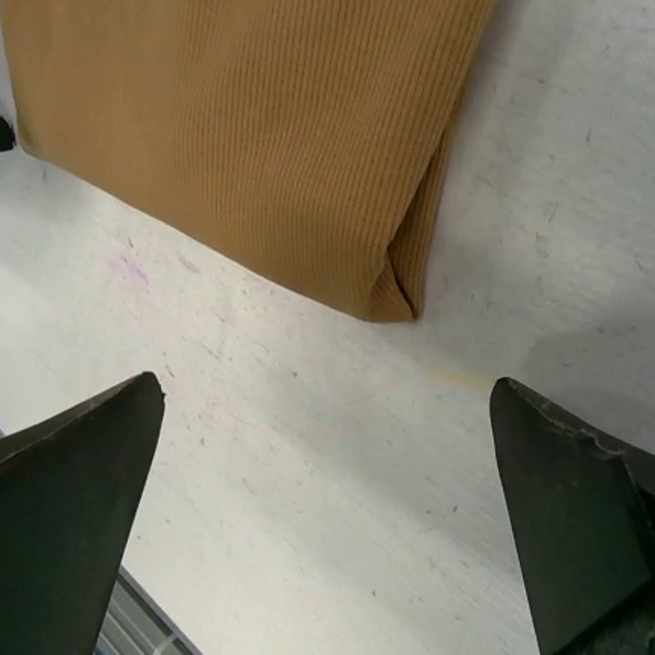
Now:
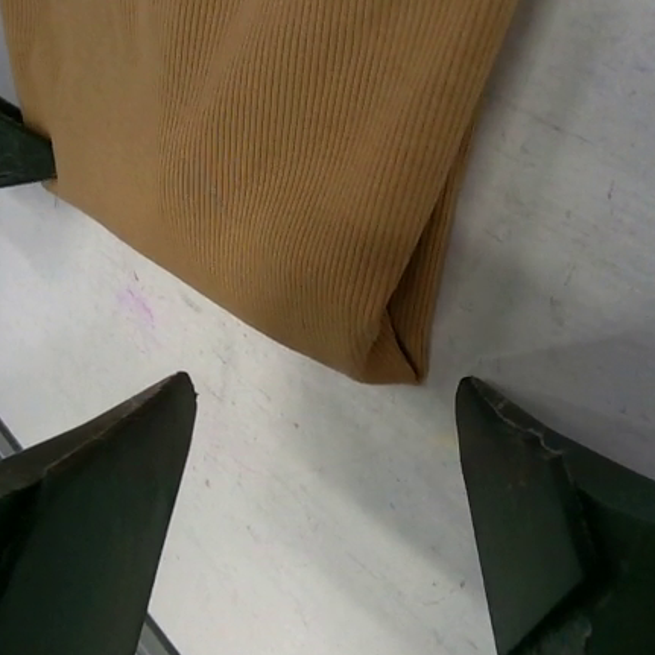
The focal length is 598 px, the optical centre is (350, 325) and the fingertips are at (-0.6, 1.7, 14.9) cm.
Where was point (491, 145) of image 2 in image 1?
[483, 97]
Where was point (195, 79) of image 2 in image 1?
[212, 37]
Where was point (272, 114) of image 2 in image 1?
[287, 67]
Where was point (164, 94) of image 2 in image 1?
[180, 53]
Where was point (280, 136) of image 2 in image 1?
[293, 88]
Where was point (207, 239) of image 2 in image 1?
[219, 189]
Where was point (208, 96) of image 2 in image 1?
[225, 52]
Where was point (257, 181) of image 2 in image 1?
[270, 131]
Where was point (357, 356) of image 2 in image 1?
[361, 294]
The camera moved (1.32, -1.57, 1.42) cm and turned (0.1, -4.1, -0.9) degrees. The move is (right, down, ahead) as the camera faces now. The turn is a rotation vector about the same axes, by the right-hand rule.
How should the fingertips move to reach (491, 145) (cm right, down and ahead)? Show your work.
Same point in image 1: (483, 97)
Lens distortion: small
With the camera's turn undone = (483, 97) rotated by (-0.1, 4.1, 0.9) degrees = (532, 96)
Parallax in y = 96 - 145 = -49 px
Pixels from centre = 96 - 325 = -229 px
Depth = (focal length × move down - pixels from centre × move ahead) / parallax = (598 × (-1.57) - (-229) × 1.42) / (-49) = (-938.86 - (-325.18)) / (-49) = -613.68 / (-49) = 12.5 cm
Right of the camera = (x - centre x) × depth / focal length = (491 - 350) × 12.5 / 598 = 2.9 cm
Down from the camera = (y - centre y) × depth / focal length = (145 - 325) × 12.5 / 598 = -3.8 cm
From the fingertips = (right, down, depth) - fingertips = (2.9, -3.8, 12.5) - (-0.6, 1.7, 14.9) = (3.5, -5.5, -2.4) cm
Would closing now pinch that exact spot? no
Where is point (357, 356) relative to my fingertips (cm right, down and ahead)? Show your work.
Same point in image 1: (361, 294)
Lens distortion: small
With the camera's turn undone = (361, 294) rotated by (-0.1, 4.1, 0.9) degrees = (404, 295)
Parallax in y = 295 - 356 = -61 px
Pixels from centre = 295 - 325 = -30 px
Depth = (focal length × move down - pixels from centre × move ahead) / parallax = (598 × (-1.57) - (-30) × 1.42) / (-61) = (-938.86 - (-42.6)) / (-61) = -896.26 / (-61) = 14.7 cm
Right of the camera = (x - centre x) × depth / focal length = (357 - 350) × 14.7 / 598 = 0.2 cm
Down from the camera = (y - centre y) × depth / focal length = (356 - 325) × 14.7 / 598 = 0.8 cm
From the fingertips = (right, down, depth) - fingertips = (0.2, 0.8, 14.7) - (-0.6, 1.7, 14.9) = (0.8, -0.9, -0.2) cm
Would closing now pinch that exact spot? maybe
